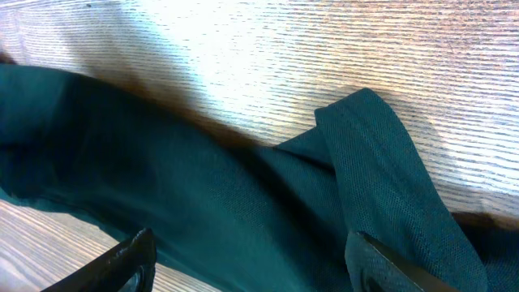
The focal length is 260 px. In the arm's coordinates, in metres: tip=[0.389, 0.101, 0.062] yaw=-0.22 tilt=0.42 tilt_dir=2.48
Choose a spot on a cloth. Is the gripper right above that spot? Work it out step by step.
Cloth: pixel (253, 211)
Going straight down, the gripper lands at: (300, 177)
Error right in the picture ≈ -0.024 m
Error up in the picture ≈ -0.019 m
Picture right, in the arm's axes = (cos(yaw), sin(yaw)) = (cos(-0.22), sin(-0.22)) = (0.976, -0.218)
Picture up, in the arm's axes = (-sin(yaw), cos(yaw)) = (0.218, 0.976)
Move = error right · picture right + error up · picture up = -0.024 · (0.976, -0.218) + (-0.019) · (0.218, 0.976) = (-0.028, -0.013) m
Goal = tip + move = (0.389, 0.101) + (-0.028, -0.013) = (0.361, 0.088) m
Distance to move = √((-0.028)² + (-0.013)²) = 0.031 m
Lined up (within 0.02 m)? 0.031 ≥ 0.02, so no
